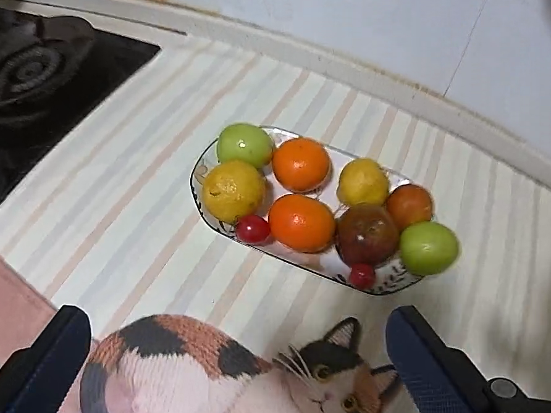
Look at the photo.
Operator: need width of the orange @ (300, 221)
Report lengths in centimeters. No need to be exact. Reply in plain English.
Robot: The real-world width of the orange @ (300, 221) is close to 6 centimeters.
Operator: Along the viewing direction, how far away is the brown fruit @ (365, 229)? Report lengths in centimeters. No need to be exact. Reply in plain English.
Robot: The estimated depth of the brown fruit @ (365, 229) from the camera is 34 centimeters.
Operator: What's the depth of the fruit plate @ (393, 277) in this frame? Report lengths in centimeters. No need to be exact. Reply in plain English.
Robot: The distance from the camera to the fruit plate @ (393, 277) is 36 centimeters.
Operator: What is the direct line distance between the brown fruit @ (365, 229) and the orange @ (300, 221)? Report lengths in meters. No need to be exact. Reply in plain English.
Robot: Straight-line distance, the brown fruit @ (365, 229) to the orange @ (300, 221): 0.06 meters.
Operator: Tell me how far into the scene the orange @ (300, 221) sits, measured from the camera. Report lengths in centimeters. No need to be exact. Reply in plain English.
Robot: From the viewpoint of this photo, the orange @ (300, 221) is 34 centimeters away.
